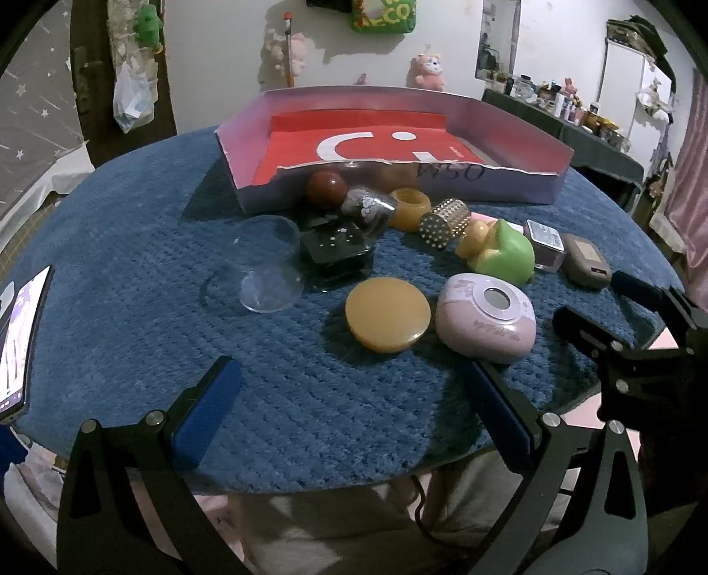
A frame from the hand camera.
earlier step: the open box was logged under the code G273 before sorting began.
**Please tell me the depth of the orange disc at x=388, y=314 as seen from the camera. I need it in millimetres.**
Approximately 115 millimeters

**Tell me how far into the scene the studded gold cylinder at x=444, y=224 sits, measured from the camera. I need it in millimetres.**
Approximately 157 millimeters

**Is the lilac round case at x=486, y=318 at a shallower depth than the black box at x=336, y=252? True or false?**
True

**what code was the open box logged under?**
G273

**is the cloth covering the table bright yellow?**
no, it's blue

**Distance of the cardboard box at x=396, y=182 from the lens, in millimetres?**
Approximately 188 millimeters

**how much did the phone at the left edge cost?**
can't tell from a photo

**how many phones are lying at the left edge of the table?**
one

